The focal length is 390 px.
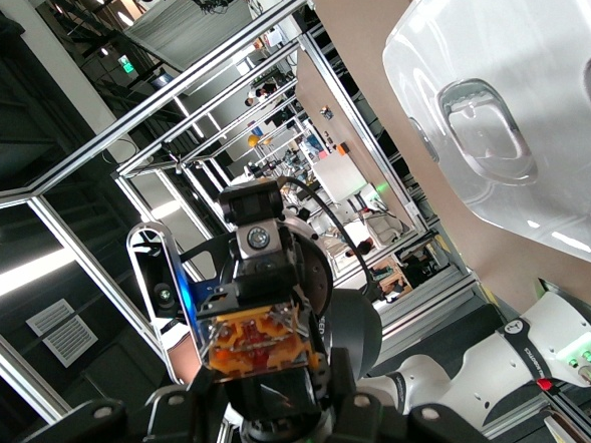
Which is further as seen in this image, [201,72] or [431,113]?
[201,72]

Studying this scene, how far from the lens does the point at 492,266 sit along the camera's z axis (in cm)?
112.8

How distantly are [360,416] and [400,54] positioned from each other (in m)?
0.361

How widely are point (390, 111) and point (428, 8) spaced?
0.902m

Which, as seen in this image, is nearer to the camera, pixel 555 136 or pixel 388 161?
pixel 555 136

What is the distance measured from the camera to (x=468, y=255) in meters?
1.328

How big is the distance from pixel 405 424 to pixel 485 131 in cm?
27.2

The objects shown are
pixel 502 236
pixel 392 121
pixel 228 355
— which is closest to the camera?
pixel 228 355

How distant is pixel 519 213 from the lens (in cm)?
34.4

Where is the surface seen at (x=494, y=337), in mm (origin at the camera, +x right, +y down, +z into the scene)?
(413, 241, 784)

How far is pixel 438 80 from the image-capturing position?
0.335m

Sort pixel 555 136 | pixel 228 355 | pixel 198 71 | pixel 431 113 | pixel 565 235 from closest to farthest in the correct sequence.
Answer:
pixel 228 355 < pixel 555 136 < pixel 565 235 < pixel 431 113 < pixel 198 71

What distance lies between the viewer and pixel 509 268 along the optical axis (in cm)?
100.0

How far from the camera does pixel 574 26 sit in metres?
0.172

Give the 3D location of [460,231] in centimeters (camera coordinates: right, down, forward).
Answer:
(53.2, 3.1, 123.5)

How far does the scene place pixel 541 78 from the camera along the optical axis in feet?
0.697

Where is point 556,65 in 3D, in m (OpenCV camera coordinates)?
(0.135, -0.081, 0.196)

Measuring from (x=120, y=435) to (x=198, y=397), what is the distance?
0.023 m

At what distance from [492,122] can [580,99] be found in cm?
9.9

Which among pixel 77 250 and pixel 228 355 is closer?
pixel 228 355

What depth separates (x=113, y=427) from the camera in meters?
0.105

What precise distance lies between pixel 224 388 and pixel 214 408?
0.044 ft

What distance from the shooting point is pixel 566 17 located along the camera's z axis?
0.172 metres
